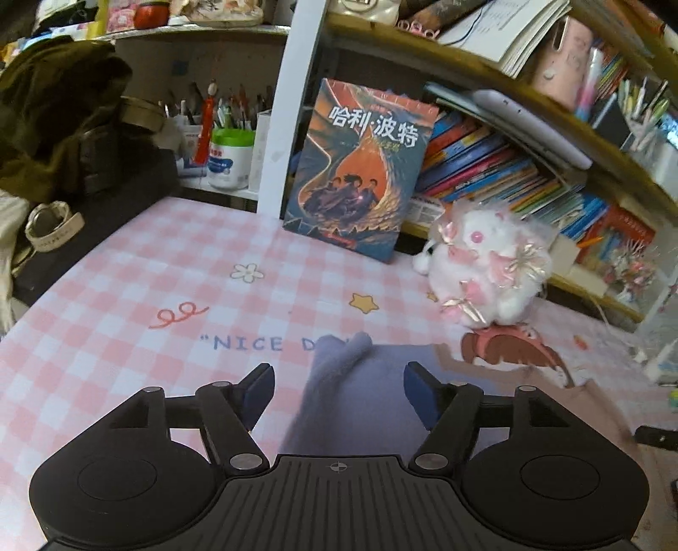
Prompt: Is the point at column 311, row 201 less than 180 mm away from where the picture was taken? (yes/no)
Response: No

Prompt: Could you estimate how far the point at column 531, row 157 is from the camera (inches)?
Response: Roughly 17.9 in

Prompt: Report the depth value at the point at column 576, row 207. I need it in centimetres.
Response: Roughly 49.8 cm

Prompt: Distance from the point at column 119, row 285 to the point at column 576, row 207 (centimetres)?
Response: Roughly 77.4 cm

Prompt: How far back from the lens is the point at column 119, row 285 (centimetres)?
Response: Roughly 28.7 cm

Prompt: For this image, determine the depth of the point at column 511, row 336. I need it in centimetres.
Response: Roughly 39.4 cm

